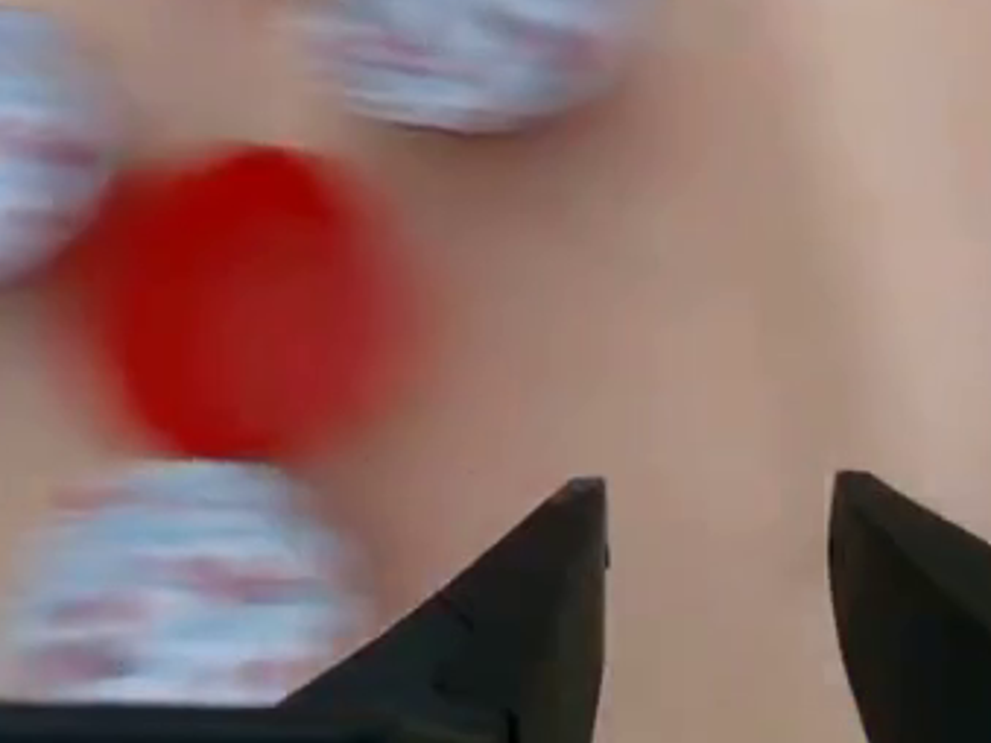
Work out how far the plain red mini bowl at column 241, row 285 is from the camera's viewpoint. The plain red mini bowl at column 241, row 285 is at a depth of 38.1cm.
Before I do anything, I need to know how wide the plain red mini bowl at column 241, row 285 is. The true width of the plain red mini bowl at column 241, row 285 is 11.1cm.
